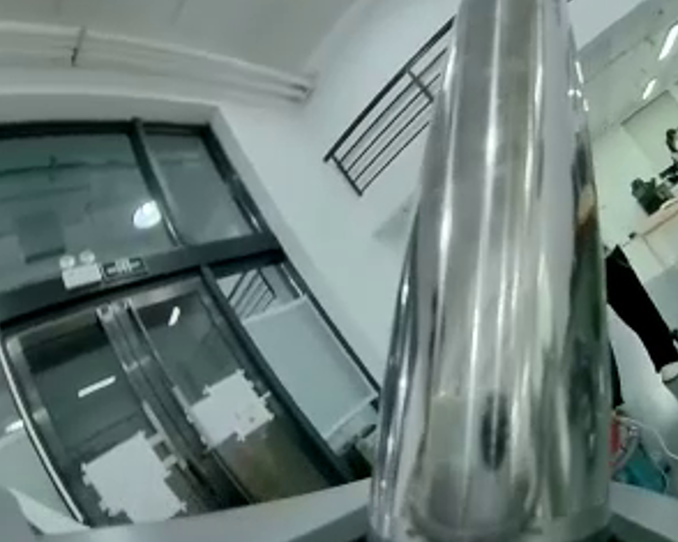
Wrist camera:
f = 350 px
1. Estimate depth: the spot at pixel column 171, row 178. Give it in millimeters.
About 3848 millimeters.
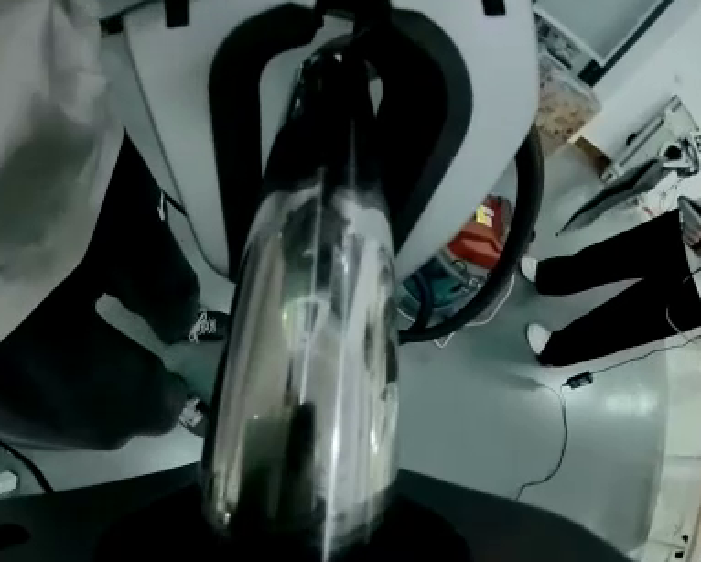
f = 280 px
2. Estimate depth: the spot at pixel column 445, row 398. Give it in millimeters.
About 999 millimeters.
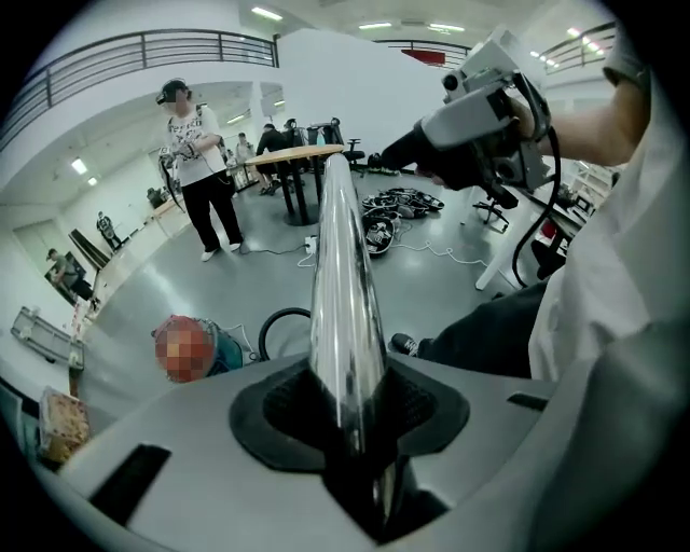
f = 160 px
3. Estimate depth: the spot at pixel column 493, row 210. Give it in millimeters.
About 1785 millimeters.
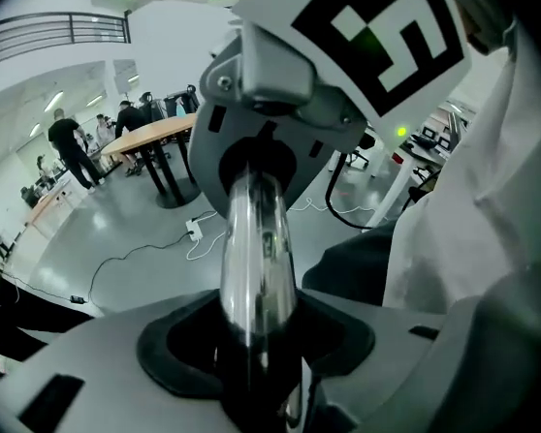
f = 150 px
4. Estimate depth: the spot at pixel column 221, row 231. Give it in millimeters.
About 1134 millimeters.
